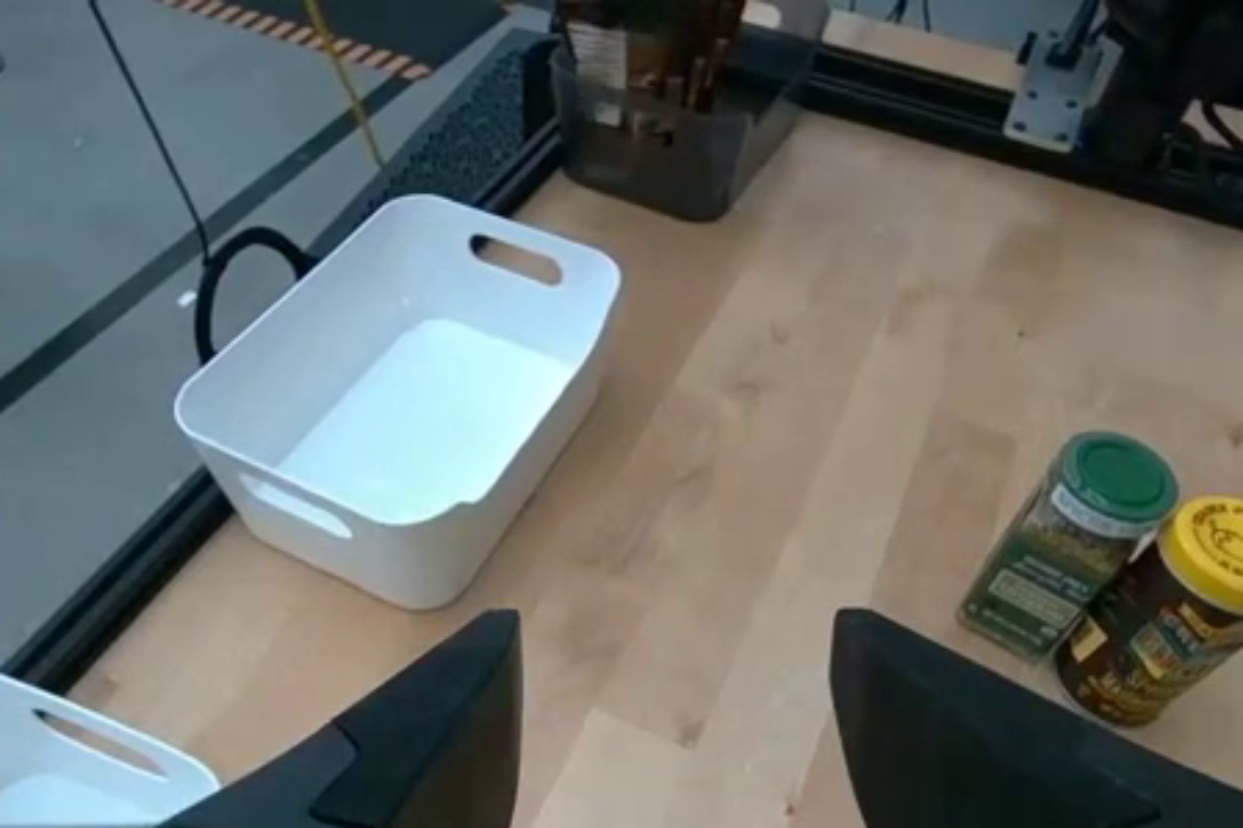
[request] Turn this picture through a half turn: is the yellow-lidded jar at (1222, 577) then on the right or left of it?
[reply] left
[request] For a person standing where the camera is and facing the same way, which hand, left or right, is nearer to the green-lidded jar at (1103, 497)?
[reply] right
